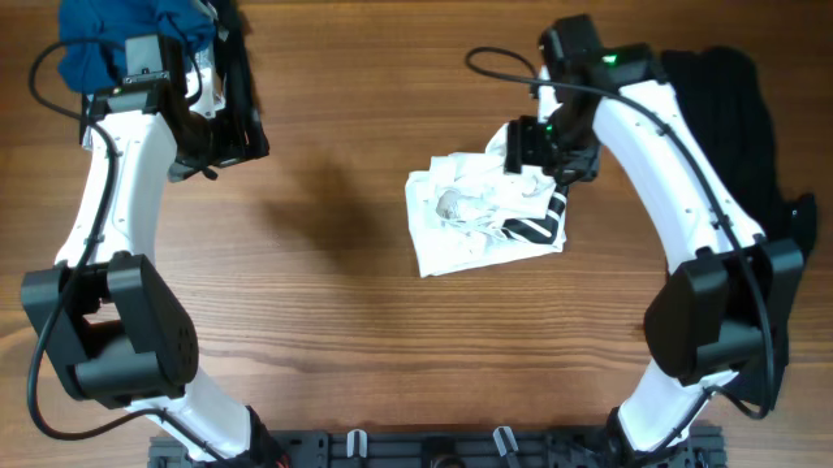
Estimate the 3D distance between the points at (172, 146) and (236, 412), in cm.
30.0
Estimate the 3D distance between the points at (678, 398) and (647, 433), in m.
0.105
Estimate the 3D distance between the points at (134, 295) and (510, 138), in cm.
47.5
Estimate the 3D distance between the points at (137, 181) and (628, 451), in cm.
59.4
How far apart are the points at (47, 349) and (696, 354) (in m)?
0.505
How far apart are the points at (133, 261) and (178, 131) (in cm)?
21.4
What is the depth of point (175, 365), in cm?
46.9
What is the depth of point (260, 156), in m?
0.768
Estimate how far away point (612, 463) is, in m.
0.709
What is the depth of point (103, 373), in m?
0.466
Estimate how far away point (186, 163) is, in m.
0.760
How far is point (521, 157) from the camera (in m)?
0.714
